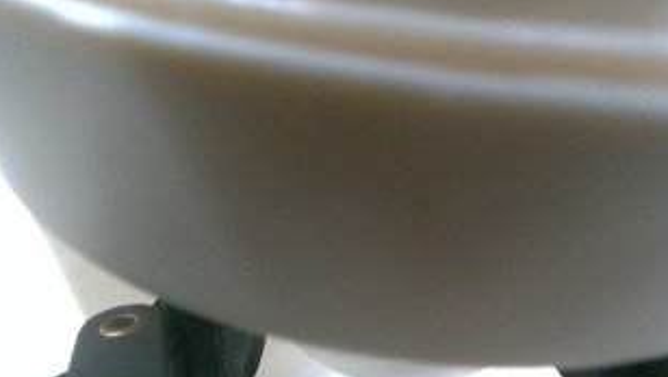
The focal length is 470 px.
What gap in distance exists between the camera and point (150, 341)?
67mm

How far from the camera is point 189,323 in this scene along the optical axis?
76mm

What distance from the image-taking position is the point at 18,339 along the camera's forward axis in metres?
0.232

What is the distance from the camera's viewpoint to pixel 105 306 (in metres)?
0.246

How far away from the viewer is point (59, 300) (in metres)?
0.251

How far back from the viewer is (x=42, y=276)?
0.873 feet

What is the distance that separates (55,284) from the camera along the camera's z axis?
260mm

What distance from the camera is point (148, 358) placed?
0.064 m

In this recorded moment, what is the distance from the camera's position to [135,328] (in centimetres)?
7.0
